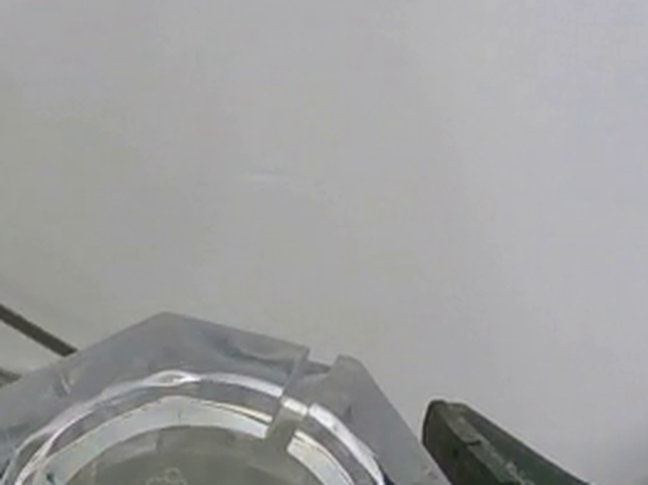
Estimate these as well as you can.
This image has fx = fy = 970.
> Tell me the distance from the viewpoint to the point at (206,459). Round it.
That's 4 in.
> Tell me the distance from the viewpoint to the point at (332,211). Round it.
That's 22 in.
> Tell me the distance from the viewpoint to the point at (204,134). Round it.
That's 20 in.
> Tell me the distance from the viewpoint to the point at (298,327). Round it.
That's 25 in.
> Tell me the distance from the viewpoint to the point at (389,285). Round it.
That's 25 in.
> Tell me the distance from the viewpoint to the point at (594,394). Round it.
That's 30 in.
